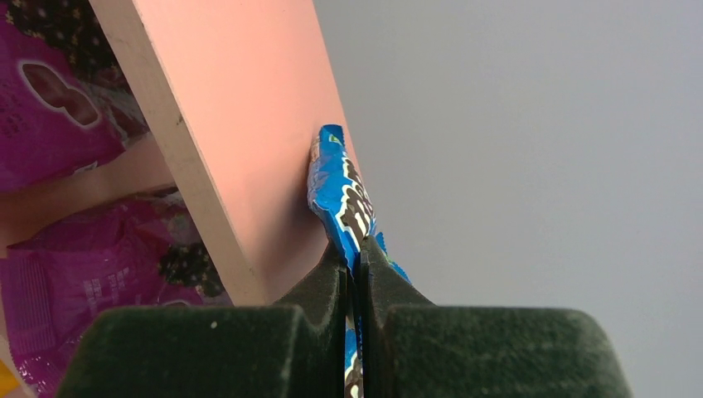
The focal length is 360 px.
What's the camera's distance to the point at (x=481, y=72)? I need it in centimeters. 32.7
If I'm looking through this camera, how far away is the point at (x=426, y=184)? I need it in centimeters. 38.5
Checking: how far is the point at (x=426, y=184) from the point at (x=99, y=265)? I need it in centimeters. 29.2
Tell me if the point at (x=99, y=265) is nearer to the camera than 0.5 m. yes
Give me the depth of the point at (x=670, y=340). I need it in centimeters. 36.9
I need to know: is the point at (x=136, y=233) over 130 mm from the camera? yes
